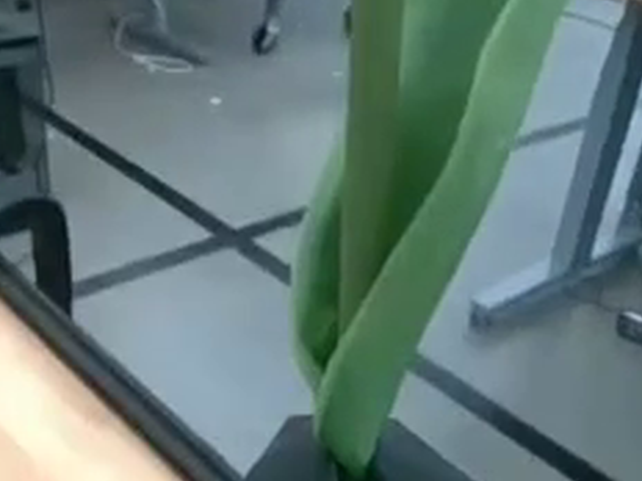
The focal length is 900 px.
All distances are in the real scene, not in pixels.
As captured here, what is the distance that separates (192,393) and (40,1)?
2.863 meters

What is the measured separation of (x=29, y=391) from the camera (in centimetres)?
58.7

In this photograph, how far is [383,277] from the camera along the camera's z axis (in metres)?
0.090

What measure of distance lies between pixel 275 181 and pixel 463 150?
8.915 ft

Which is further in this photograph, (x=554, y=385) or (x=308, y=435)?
(x=554, y=385)

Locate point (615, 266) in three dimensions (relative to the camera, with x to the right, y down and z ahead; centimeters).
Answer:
(82.1, 7.8, 256.0)

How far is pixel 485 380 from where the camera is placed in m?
2.050

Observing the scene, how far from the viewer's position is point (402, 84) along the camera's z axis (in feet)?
0.309

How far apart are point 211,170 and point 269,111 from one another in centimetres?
53.2

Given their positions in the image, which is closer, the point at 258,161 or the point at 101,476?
the point at 101,476

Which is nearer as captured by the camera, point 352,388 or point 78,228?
point 352,388

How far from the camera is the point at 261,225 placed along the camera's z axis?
2.543 m

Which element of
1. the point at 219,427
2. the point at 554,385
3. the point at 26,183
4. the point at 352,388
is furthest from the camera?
the point at 26,183

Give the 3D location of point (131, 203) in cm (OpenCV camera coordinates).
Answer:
(-55.5, -10.6, 258.7)

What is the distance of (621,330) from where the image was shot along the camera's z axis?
2279 mm

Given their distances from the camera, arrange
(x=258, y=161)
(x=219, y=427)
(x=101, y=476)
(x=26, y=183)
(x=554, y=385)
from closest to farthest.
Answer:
(x=101, y=476) → (x=219, y=427) → (x=554, y=385) → (x=26, y=183) → (x=258, y=161)

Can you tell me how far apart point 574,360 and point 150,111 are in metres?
1.746

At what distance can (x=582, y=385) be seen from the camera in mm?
2069

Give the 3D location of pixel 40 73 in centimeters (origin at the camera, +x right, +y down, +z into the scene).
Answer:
(-75.7, -44.6, 239.0)

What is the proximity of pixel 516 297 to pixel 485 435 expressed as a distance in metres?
0.497

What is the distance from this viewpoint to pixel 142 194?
2.645 meters

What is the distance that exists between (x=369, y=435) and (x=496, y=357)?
209.4 cm

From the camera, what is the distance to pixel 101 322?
6.784 ft
